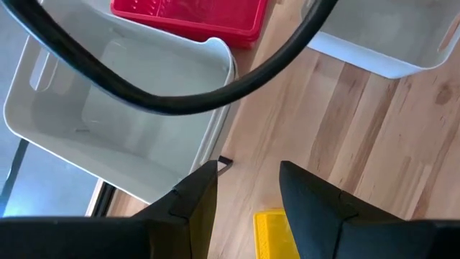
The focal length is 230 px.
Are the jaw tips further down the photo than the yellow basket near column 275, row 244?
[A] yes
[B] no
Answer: B
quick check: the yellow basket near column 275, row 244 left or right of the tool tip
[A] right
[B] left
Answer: A
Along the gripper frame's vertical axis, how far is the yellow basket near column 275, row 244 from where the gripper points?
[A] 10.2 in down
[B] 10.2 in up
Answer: A
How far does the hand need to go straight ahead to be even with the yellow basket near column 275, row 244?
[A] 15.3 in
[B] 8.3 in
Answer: B
